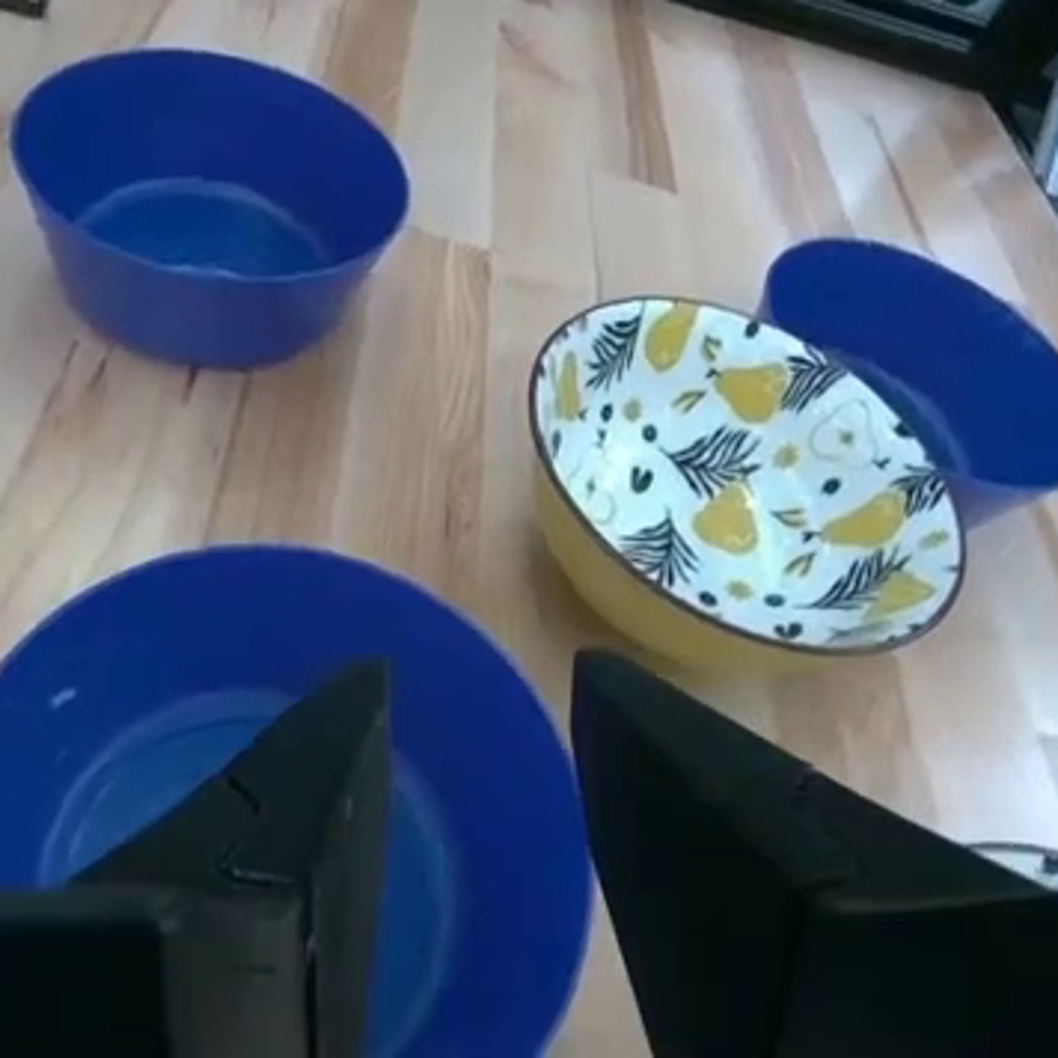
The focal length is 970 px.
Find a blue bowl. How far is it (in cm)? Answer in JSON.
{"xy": [212, 179], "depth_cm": 35.4}
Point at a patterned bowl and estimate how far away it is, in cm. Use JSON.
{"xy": [741, 497], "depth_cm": 30.5}
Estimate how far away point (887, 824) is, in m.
0.07
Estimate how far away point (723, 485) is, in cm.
30.7
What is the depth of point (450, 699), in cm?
22.0
